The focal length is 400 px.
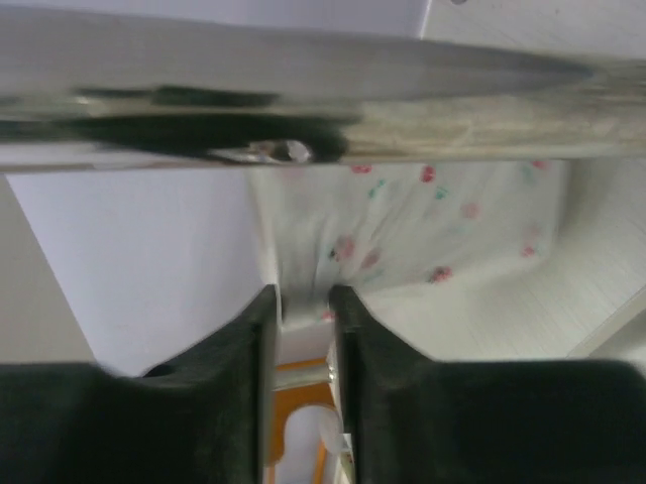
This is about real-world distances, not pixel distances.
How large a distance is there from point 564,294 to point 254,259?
0.363m

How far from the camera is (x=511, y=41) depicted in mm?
208

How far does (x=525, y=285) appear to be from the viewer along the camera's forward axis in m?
0.197

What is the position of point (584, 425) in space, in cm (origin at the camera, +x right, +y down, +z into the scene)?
(2.1, 1.4, 3.1)

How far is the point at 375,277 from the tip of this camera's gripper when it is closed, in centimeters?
2.7

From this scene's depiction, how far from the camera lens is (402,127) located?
79 millimetres

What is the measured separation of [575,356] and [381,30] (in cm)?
31.4

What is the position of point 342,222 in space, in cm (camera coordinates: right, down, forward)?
(0.6, -0.7, 13.7)

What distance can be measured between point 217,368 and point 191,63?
0.181 ft

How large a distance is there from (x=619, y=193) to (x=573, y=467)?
157 mm

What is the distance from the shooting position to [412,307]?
30.9 cm

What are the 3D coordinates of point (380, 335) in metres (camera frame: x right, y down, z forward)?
(0.013, 0.022, 0.095)

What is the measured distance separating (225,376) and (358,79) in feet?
0.199

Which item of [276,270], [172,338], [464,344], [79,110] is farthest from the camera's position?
[172,338]

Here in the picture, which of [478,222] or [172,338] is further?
[172,338]

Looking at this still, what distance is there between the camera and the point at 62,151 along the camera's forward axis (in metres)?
0.064

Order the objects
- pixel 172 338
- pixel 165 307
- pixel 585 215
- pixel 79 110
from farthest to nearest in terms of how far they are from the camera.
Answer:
pixel 172 338 → pixel 165 307 → pixel 585 215 → pixel 79 110

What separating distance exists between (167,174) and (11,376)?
0.395 m

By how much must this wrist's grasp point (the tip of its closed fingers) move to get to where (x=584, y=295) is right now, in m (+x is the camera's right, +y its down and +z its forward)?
(0.117, 0.004, 0.017)

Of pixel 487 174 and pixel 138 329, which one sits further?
pixel 138 329

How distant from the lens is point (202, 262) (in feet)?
1.537

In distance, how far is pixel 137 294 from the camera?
1.549 ft

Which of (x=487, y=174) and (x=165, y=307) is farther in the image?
(x=165, y=307)

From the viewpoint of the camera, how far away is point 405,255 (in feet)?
0.494

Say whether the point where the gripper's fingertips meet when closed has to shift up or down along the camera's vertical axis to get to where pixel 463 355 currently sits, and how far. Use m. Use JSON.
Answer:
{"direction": "down", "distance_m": 0.052}

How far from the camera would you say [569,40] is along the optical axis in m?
0.175

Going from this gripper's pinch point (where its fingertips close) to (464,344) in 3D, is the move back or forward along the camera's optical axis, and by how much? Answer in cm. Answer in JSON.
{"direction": "forward", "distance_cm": 9.9}
